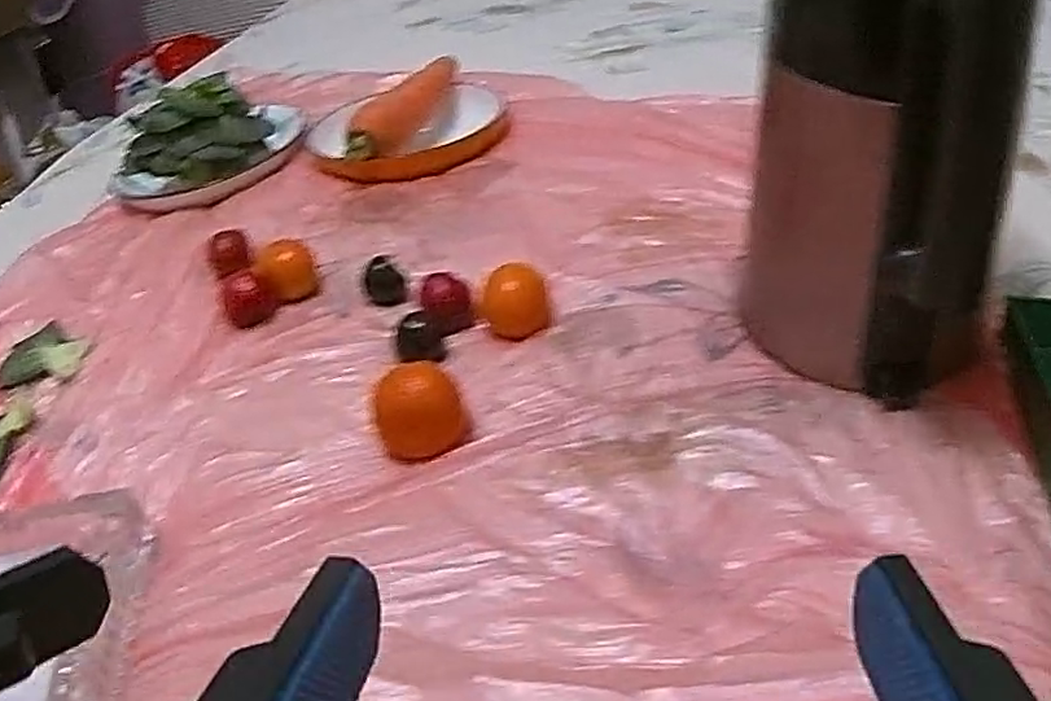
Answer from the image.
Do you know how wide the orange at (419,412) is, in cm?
4.3cm
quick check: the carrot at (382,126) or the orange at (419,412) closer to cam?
The orange
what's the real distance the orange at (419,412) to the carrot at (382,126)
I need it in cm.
33.0cm
